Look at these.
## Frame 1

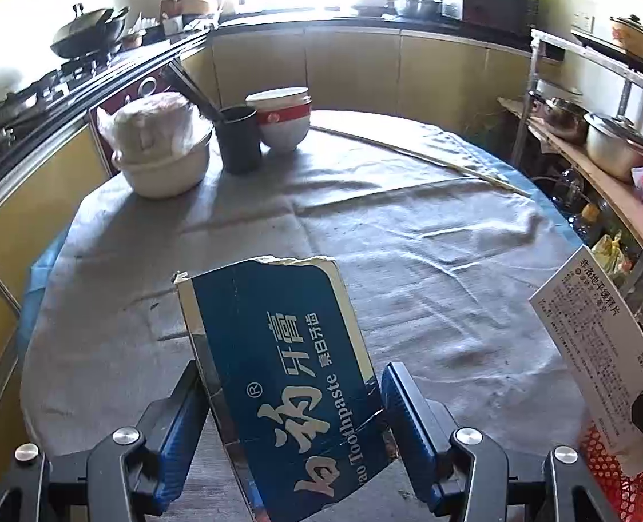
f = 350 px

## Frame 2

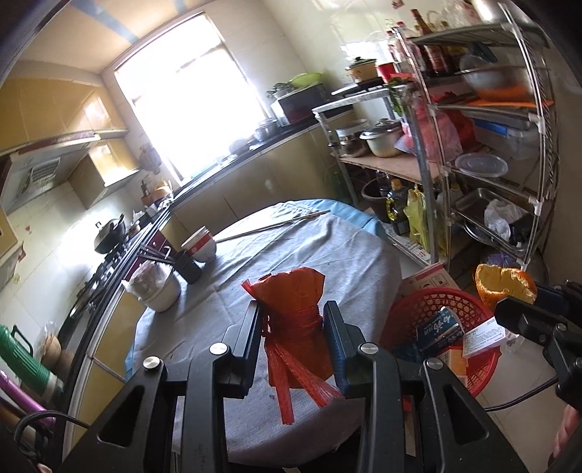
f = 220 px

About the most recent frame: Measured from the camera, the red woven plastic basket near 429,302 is 14.8 inches away.
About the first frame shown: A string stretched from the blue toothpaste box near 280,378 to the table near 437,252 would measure 14.9 inches.
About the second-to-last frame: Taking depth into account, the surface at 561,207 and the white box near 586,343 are 42.5 inches apart.
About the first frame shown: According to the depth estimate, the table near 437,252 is 17.4 inches from the camera.
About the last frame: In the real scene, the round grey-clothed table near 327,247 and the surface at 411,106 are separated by 17.9 inches, point to point.
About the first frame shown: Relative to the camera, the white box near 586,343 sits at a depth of 5.6 inches.
